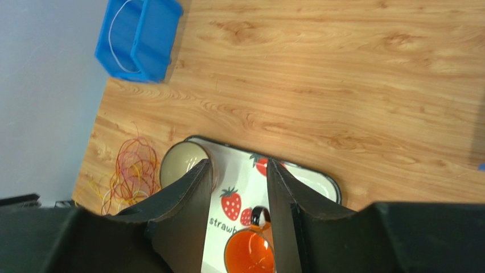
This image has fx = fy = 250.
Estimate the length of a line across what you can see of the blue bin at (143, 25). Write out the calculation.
Real size ≈ 17.9 cm
Opposite edges: (101, 28), (172, 45)
Apparent size = √((172 - 101)² + (45 - 28)²) = 73 px
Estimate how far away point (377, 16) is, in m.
0.42
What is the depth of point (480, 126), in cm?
34.0
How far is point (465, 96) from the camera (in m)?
0.35
